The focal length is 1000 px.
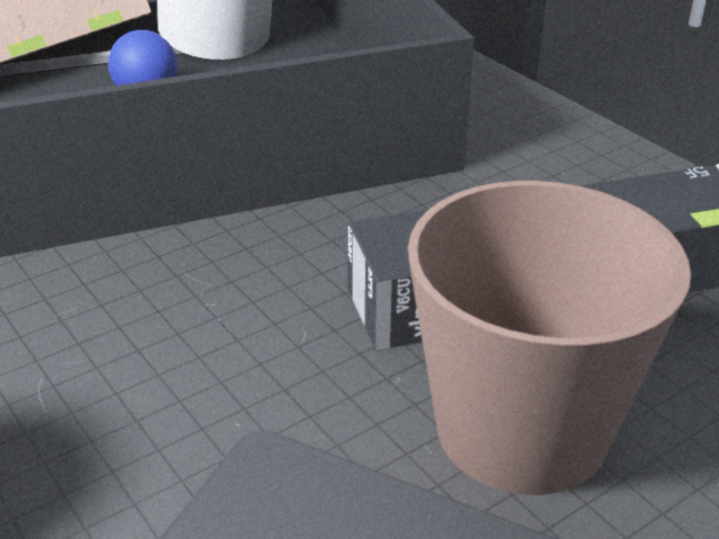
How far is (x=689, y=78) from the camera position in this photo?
217.1 cm

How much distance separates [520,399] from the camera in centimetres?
31.4

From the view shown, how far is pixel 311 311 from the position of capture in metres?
0.434

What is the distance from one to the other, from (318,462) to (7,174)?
0.203m

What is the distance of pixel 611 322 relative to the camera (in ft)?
1.205

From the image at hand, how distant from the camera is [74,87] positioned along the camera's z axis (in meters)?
0.601

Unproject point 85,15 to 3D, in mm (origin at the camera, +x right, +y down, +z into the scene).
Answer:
(-165, -154, 601)

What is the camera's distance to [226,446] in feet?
1.215

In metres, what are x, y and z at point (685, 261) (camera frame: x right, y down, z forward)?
(0.107, -0.003, 0.326)

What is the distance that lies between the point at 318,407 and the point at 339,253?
0.337ft

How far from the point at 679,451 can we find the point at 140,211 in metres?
0.266

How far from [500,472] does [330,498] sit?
60mm

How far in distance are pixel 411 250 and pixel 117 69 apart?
0.987 feet

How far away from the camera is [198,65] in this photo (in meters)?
0.625

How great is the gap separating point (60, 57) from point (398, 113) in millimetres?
243

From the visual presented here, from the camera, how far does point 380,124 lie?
1.625ft

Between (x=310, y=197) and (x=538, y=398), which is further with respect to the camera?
(x=310, y=197)

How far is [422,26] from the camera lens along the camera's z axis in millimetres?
529

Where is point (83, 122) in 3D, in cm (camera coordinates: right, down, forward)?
(-12.2, -6.5, 44.2)
